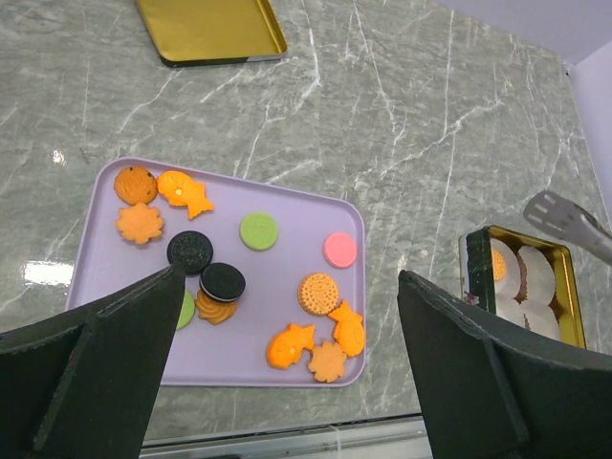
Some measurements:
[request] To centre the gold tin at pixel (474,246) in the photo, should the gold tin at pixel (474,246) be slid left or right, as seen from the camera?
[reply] left
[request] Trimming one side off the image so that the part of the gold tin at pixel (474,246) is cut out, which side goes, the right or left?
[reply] right
